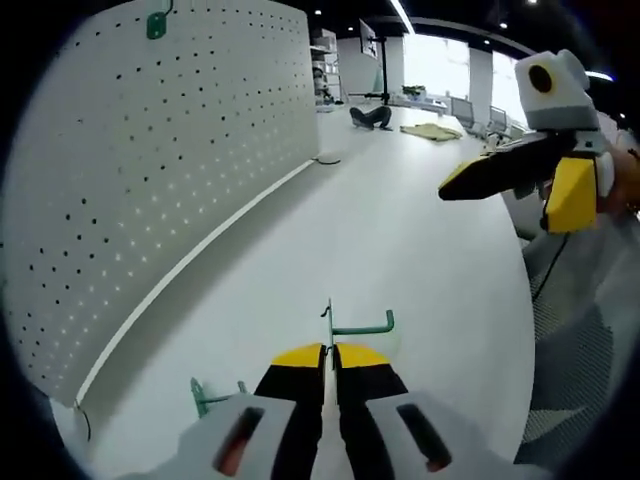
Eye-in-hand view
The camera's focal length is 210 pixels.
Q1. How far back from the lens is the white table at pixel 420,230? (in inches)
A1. about 10.0 inches

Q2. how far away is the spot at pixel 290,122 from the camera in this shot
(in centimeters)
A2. about 34.7 centimeters

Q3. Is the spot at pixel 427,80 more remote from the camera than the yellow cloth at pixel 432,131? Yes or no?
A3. yes

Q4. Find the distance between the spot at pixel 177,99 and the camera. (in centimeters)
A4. about 15.3 centimeters

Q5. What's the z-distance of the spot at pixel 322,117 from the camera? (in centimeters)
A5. about 98.5 centimeters

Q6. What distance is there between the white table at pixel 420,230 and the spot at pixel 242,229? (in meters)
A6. about 0.244 meters

